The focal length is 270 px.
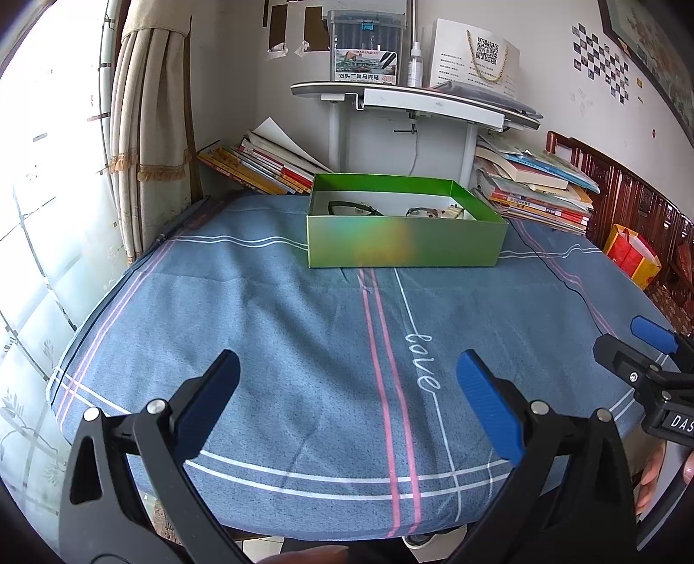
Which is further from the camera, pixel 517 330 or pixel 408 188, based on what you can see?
pixel 408 188

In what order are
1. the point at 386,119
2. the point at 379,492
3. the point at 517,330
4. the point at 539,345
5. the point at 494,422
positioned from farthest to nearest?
the point at 386,119, the point at 517,330, the point at 539,345, the point at 379,492, the point at 494,422

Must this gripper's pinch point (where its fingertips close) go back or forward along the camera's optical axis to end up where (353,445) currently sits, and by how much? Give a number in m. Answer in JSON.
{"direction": "forward", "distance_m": 0.034}

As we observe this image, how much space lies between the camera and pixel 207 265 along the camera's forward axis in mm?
343

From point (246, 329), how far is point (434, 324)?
195 millimetres

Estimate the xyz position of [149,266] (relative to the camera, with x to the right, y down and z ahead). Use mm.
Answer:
(-309, -14, 337)

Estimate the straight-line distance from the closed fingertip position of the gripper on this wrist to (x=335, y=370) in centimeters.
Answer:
10.2

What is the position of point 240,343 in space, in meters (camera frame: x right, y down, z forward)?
(-0.102, 0.066, 0.237)

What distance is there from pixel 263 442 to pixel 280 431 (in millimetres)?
16

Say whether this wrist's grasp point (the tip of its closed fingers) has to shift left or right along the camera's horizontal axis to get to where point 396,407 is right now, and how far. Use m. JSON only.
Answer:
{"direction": "right", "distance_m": 0.040}

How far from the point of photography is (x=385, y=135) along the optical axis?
0.627 meters

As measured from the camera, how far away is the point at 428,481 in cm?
13.8

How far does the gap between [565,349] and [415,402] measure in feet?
0.673

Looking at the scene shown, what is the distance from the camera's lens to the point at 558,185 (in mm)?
437

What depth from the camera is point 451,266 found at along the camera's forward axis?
355 mm

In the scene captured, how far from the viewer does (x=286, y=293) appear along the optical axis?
30.0 cm

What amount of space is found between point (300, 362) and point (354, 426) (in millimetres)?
76

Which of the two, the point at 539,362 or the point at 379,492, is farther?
the point at 539,362

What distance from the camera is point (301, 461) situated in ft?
0.500

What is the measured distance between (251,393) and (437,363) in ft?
0.546

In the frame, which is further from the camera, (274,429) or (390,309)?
(390,309)

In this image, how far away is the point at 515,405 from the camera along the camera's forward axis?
0.066 m

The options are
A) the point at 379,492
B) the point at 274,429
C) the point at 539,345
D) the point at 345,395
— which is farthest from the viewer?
the point at 539,345

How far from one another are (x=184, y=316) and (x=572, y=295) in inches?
21.22

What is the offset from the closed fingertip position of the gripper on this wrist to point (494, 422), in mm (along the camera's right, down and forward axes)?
(51, 16, -60)

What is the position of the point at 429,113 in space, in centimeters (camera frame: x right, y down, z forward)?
(13.5, -26.5, 36.4)

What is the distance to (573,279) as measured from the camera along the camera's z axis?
33.5 cm
